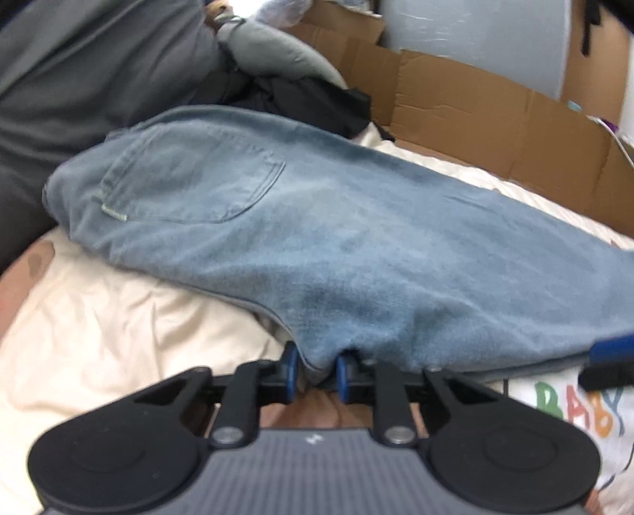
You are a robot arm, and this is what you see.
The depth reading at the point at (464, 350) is 13.4 cm.
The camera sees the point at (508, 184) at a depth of 42.4 cm.
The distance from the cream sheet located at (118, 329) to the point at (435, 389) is 19.4 cm.
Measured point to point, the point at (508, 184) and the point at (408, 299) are 44.6 cm apart.
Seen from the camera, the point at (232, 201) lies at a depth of 23.1 cm.
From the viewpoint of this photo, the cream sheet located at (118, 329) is 16.9 cm away.
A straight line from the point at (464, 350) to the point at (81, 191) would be 30.5 cm long.
